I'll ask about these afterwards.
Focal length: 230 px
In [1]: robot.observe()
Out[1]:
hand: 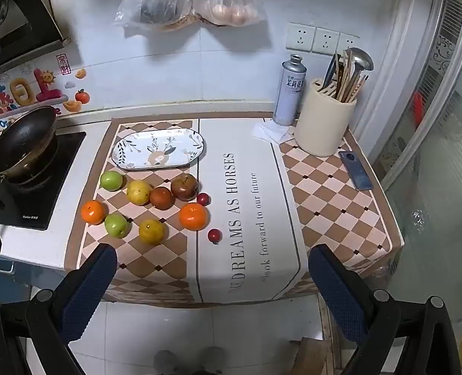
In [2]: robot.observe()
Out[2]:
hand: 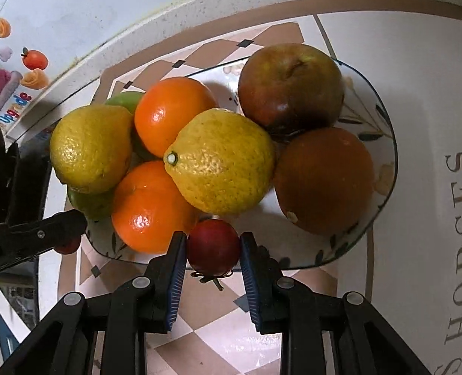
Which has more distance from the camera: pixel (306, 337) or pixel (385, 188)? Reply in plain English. Pixel (385, 188) is the farther one.
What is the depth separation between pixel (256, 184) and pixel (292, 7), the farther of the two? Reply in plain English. About 9.2 centimetres.
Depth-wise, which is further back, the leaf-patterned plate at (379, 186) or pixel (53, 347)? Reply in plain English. The leaf-patterned plate at (379, 186), I'd say.
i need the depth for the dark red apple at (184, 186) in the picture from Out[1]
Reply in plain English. Roughly 53.6 centimetres.
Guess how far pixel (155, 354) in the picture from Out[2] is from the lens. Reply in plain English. 15.8 centimetres.
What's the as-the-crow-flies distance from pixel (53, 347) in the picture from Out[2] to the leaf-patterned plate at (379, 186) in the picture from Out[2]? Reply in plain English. Straight line: 16.0 centimetres.
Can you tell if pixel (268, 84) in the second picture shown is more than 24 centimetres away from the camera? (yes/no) No
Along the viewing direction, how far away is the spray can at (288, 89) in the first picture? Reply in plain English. 65.3 centimetres or so.
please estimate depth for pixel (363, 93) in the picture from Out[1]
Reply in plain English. 68.0 centimetres or so.
